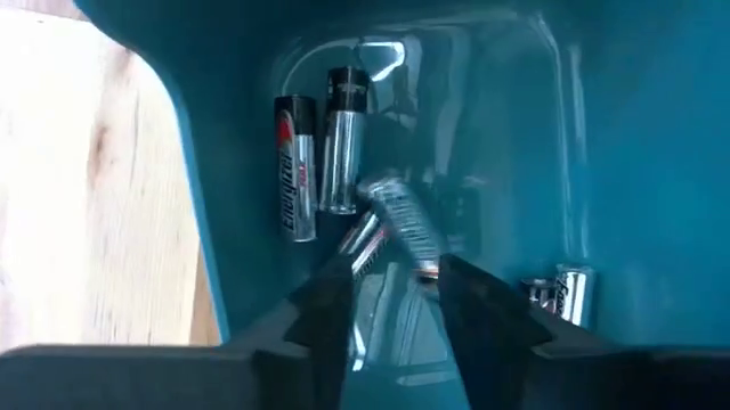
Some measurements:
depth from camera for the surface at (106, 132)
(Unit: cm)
12.7
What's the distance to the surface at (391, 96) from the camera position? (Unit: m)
0.129
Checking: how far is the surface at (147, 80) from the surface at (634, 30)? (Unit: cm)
16.1
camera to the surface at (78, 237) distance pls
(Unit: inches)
5.2
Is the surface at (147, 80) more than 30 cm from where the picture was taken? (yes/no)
no
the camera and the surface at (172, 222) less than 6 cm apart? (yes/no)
no
